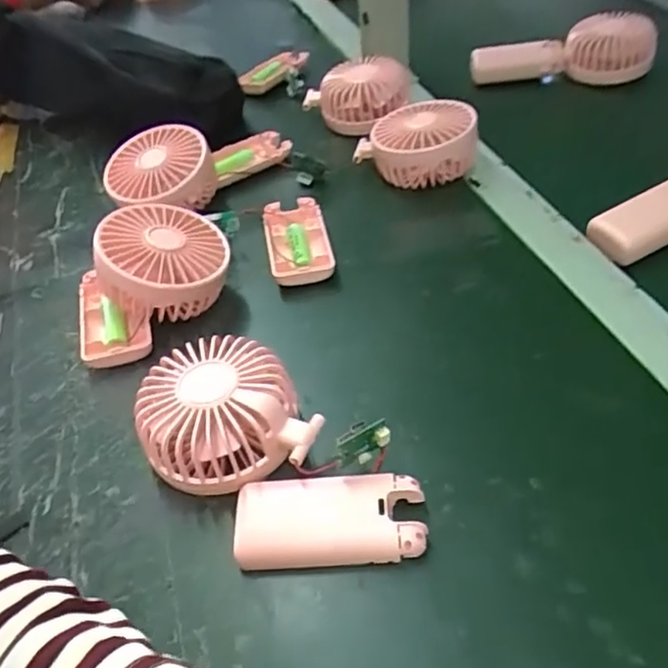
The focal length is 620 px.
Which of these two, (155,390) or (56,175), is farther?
(56,175)

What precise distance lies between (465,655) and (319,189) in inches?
15.83

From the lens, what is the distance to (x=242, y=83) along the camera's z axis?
658 mm

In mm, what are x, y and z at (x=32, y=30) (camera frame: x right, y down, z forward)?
(-278, -279, 571)

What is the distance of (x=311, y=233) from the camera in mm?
484

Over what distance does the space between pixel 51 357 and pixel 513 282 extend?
324 millimetres

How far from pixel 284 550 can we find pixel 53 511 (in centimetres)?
13.5

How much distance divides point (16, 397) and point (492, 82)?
0.558 m

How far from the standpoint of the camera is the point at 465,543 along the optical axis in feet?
1.016

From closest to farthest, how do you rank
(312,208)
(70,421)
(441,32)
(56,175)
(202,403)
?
1. (202,403)
2. (70,421)
3. (312,208)
4. (56,175)
5. (441,32)

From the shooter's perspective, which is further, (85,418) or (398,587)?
(85,418)

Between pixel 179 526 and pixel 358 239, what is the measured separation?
257 millimetres

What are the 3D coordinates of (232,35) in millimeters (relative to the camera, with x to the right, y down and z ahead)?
(-140, -411, 857)

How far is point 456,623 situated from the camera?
11.10 inches

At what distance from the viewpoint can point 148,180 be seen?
49.9cm

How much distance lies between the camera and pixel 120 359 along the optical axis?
0.410 m

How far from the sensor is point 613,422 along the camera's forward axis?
1.149ft

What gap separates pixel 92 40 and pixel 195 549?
1.600ft

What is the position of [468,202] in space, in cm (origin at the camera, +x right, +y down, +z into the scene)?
(10.9, -10.7, 50.3)

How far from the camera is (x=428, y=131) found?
1.704 ft

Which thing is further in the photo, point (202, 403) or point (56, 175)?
point (56, 175)

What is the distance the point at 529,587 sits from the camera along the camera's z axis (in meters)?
0.291

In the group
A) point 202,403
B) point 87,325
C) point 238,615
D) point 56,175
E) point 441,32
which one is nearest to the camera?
point 238,615
